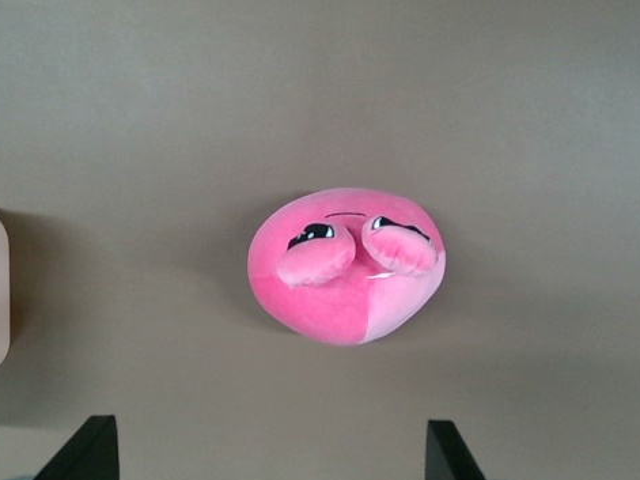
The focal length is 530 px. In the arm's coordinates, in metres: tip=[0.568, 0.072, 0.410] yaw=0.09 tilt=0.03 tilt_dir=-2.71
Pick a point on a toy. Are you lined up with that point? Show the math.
Toy: pixel (345, 260)
Spot straight below the gripper: (303, 286)
Offset right in the image ≈ 0.031 m
Offset up in the image ≈ 0.017 m
Image right, in the arm's axes = (cos(yaw), sin(yaw)) = (cos(0.09), sin(0.09)) = (0.996, 0.090)
Image up, in the arm's axes = (-sin(yaw), cos(yaw)) = (-0.090, 0.996)
Move = offset right × image right + offset up × image up = 0.031 × (0.996, 0.090) + 0.017 × (-0.090, 0.996) = (0.029, 0.020) m
Target = tip + move = (0.568, 0.072) + (0.029, 0.020) = (0.597, 0.092) m
Length of the move = √(0.029² + 0.020²) = 0.035 m
Lined up (within 0.02 m)? 0.035 ≥ 0.02, so no
